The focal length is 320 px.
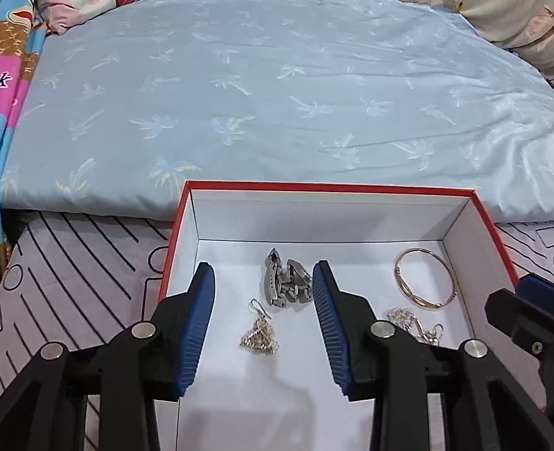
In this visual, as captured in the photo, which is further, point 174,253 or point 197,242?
point 197,242

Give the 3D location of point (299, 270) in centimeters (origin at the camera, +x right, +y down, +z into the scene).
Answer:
(1.6, 3.2, 22.6)

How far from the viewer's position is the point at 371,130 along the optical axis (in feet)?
1.041

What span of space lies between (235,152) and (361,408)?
0.743 ft

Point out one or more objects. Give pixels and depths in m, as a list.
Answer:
- small silver earring [259, 329]: 0.212 m
- red-rimmed box [490, 233]: 0.207 m
- dark metal watch [285, 283]: 0.226 m

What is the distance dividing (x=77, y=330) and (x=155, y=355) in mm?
167

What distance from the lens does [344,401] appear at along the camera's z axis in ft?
0.606

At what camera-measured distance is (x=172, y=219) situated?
245 mm

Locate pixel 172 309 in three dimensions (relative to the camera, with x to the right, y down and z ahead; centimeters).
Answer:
(-3.1, 2.6, 9.2)

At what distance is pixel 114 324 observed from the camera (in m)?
0.199

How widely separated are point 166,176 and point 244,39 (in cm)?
33.1

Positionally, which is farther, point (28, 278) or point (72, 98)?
point (72, 98)

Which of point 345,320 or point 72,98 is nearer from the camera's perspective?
point 345,320

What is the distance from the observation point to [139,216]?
0.243 metres

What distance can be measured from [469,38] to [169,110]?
90.6 centimetres

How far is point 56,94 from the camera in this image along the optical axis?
0.309 meters

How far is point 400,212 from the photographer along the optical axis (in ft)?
0.787

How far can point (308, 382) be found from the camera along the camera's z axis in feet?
0.631
